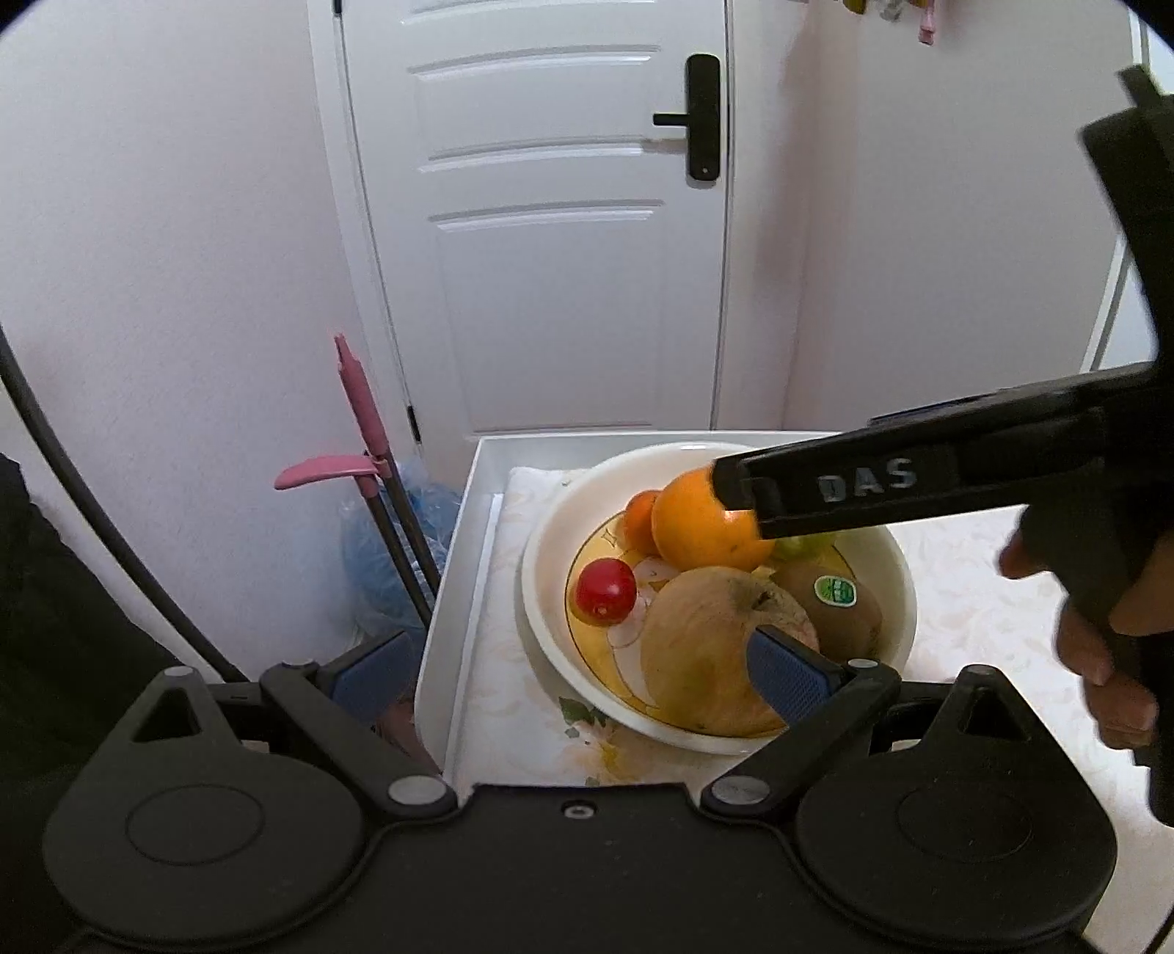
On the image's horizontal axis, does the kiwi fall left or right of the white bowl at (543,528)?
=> right
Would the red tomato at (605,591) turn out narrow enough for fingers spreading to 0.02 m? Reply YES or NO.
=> NO
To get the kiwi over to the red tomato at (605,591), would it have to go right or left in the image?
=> left
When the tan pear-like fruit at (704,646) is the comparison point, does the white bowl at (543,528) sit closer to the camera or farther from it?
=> farther
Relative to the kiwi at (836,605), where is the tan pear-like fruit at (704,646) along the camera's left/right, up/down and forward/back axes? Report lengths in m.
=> left 0.071 m, down 0.005 m and back 0.037 m
